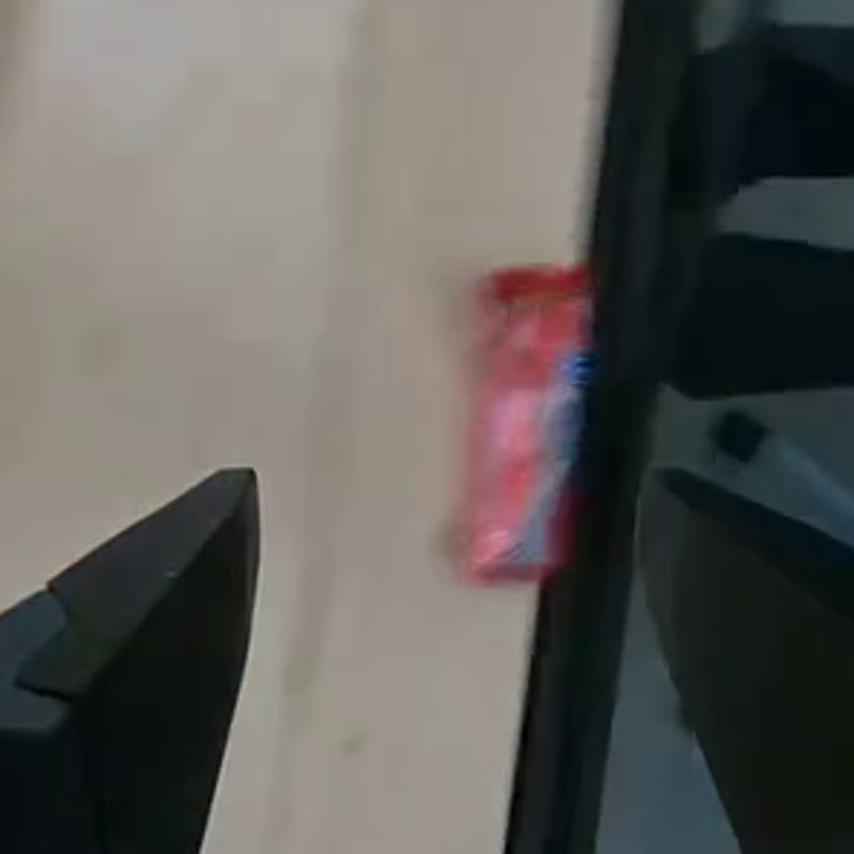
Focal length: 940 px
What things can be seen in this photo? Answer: A red packet, a pale tabletop with a dark edge, and two black gripper fingers.
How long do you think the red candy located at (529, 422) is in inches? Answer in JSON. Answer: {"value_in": 2.5}
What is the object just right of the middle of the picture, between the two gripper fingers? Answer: It looks like a small, shiny wrapped packet, perhaps a snack or candy.
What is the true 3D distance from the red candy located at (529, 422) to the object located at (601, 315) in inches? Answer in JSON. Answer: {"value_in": 1.0}
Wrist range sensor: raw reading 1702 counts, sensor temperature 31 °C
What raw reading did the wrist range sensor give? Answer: 1702 counts
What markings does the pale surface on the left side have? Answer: It has faint, darker streaks running along it, like wood grain.
